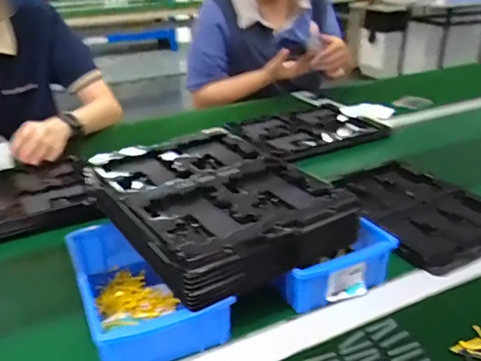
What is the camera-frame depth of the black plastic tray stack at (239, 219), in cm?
54.5
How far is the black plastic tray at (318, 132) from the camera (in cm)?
96.5
